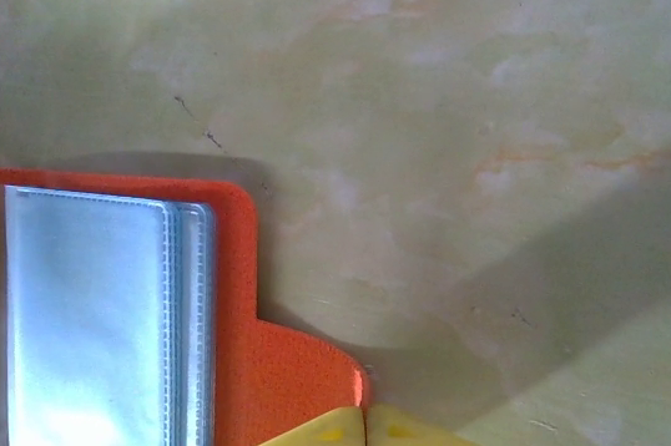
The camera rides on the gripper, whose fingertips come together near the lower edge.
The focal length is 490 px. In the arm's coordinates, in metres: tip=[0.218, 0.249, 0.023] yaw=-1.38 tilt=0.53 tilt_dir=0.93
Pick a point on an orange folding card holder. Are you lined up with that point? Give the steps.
Orange folding card holder: at (279, 378)
Going straight down, the gripper lands at: (386, 407)
Error right in the picture ≈ -0.024 m
Error up in the picture ≈ 0.006 m
Picture right, in the arm's axes = (cos(yaw), sin(yaw)) = (cos(-1.38), sin(-1.38)) = (0.190, -0.982)
Picture up, in the arm's axes = (-sin(yaw), cos(yaw)) = (0.982, 0.190)
Move = error right · picture right + error up · picture up = -0.024 · (0.190, -0.982) + 0.006 · (0.982, 0.190) = (0.001, 0.025) m
Target = tip + move = (0.218, 0.249) + (0.001, 0.025) = (0.219, 0.274) m
Distance to move = √(0.001² + 0.025²) = 0.025 m
Lined up (within 0.02 m)? 0.025 ≥ 0.02, so no
